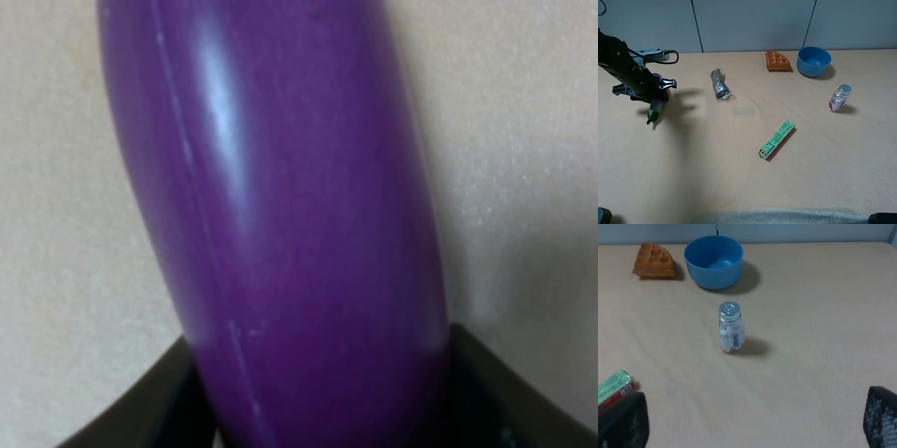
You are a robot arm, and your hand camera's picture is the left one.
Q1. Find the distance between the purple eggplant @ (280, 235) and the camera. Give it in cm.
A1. about 8 centimeters

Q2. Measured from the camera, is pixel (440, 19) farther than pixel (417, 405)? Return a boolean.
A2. true

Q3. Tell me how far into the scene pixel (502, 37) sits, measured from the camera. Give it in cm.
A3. about 12 centimeters

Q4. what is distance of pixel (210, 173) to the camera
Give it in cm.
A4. about 8 centimeters

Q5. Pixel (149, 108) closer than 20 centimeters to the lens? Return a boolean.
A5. true

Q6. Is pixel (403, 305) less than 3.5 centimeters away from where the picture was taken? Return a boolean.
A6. false

